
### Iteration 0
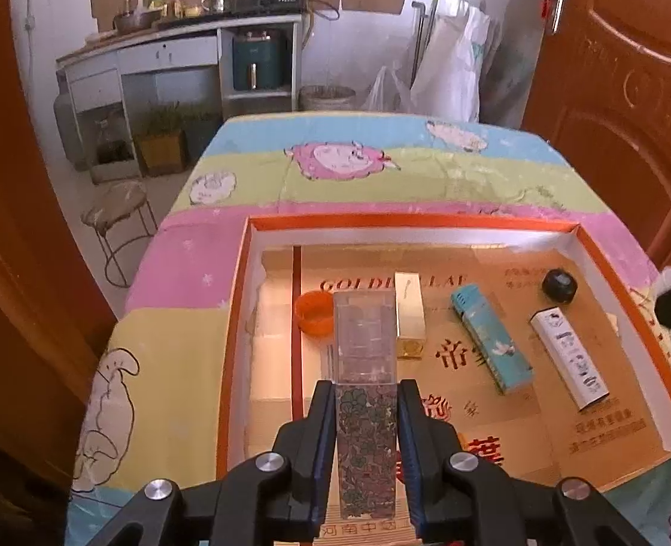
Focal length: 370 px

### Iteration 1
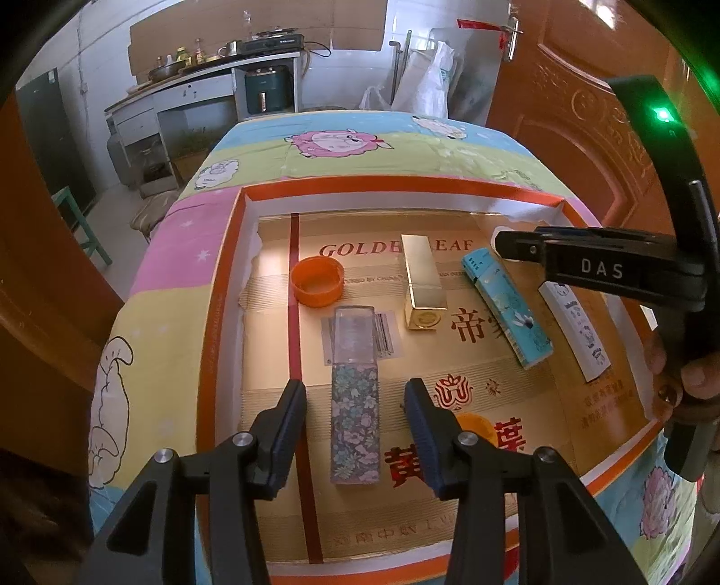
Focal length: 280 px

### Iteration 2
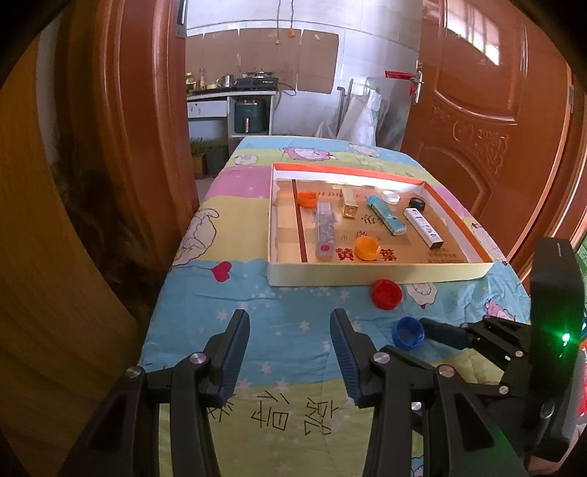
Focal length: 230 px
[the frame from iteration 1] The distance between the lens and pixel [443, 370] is one hundred thirty-seven millimetres.
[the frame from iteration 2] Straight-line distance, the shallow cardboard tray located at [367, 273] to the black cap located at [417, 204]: two hundred eighteen millimetres.
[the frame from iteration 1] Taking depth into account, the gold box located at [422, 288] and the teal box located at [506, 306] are fifty-five millimetres apart.
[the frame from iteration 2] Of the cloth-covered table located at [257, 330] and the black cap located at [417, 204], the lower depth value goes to the cloth-covered table.
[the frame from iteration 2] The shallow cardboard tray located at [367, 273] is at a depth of two hundred six millimetres.
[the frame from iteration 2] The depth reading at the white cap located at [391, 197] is three hundred thirty-five millimetres.
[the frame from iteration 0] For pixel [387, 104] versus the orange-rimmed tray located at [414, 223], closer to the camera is the orange-rimmed tray located at [414, 223].
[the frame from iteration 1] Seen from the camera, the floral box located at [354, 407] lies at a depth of one hundred six millimetres.
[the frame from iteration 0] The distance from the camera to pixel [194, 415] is one hundred ninety-two millimetres.
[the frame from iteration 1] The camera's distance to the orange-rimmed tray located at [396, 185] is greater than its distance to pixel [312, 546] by one hundred one millimetres.
